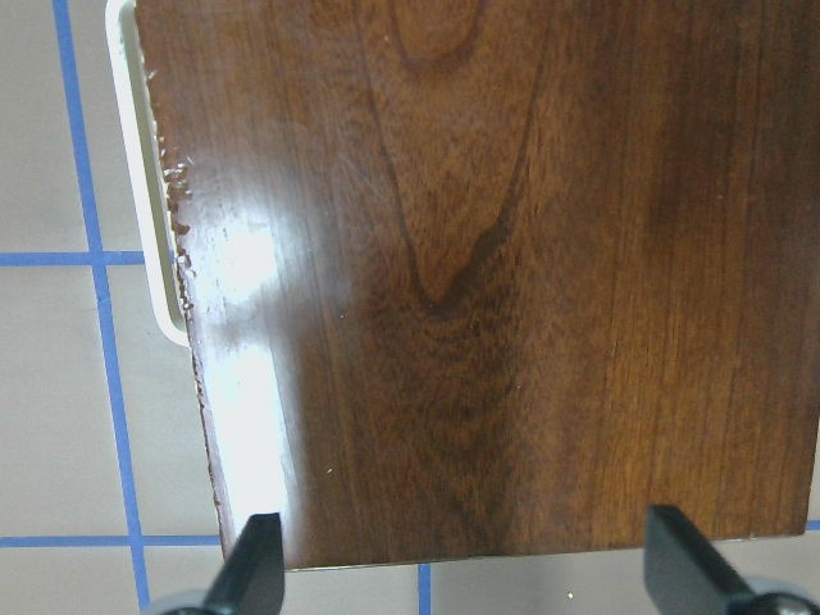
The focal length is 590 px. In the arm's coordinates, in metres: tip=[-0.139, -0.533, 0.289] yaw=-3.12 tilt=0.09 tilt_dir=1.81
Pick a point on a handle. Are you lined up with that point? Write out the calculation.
Handle: at (121, 26)
Going straight down, the gripper lands at: (440, 404)
Error right in the image ≈ -0.135 m
Error up in the image ≈ 0.161 m
Image right, in the arm's axes = (cos(yaw), sin(yaw)) = (cos(-3.12), sin(-3.12)) = (-1.000, -0.022)
Image up, in the arm's axes = (-sin(yaw), cos(yaw)) = (0.022, -1.000)
Move = error right × image right + error up × image up = -0.135 × (-1.000, -0.022) + 0.161 × (0.022, -1.000) = (0.139, -0.158) m
Target = tip + move = (-0.139, -0.533) + (0.139, -0.158) = (0.000, -0.691) m
Distance to move = √(0.139² + (-0.158)²) = 0.210 m
Lined up (within 0.02 m)? 0.210 ≥ 0.02, so no
